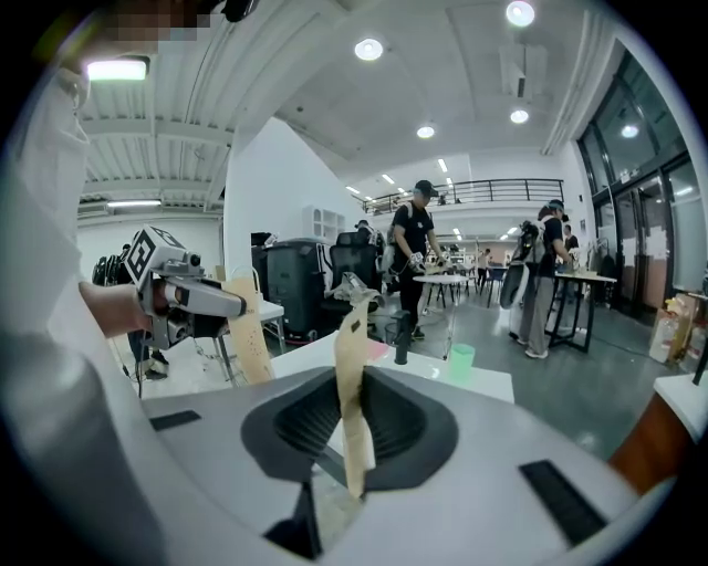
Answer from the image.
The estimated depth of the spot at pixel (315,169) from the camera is 302.7 cm.
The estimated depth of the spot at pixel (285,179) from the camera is 248.7 cm.
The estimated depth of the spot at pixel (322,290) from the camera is 172.0 cm.
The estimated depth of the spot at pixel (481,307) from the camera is 255.1 cm.
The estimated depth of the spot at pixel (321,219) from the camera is 307.2 cm.
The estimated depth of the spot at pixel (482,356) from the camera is 122.8 cm.
